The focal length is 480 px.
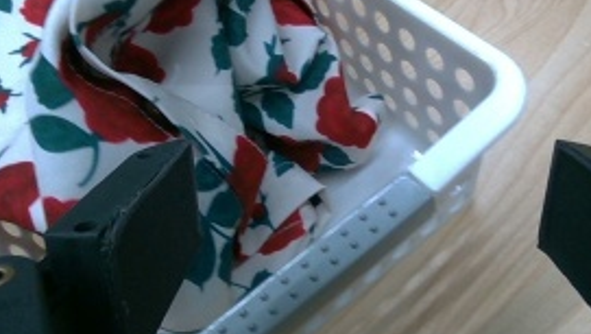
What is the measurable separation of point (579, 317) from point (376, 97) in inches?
4.42

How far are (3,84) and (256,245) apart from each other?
0.120m

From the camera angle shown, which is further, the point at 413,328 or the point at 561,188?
the point at 413,328

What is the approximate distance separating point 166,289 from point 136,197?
1.8 centimetres

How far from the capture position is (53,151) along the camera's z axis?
0.126 metres

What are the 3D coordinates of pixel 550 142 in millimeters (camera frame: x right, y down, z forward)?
(110, -10, 195)

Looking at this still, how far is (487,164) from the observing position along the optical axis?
0.652ft

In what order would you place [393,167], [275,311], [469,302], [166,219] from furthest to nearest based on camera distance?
[393,167] > [469,302] > [275,311] > [166,219]

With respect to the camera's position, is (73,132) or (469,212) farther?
(469,212)

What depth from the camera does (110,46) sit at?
13.2cm

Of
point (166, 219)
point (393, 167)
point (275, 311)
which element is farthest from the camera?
point (393, 167)

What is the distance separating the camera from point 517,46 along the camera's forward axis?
8.88 inches

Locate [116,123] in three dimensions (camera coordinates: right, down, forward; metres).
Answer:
(-0.046, -0.011, 0.127)

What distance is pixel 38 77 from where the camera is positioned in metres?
0.124

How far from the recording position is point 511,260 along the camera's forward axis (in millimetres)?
176

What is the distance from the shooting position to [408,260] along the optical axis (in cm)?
18.8

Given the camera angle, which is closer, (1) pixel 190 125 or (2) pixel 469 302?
(1) pixel 190 125

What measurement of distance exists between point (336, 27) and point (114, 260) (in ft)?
0.542

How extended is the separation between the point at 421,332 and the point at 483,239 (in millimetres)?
44

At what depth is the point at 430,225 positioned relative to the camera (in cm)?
17.6

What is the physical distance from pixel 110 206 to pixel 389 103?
6.20 inches

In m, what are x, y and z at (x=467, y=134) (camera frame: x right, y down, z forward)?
(0.047, -0.009, 0.125)

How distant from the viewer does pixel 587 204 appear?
0.081m
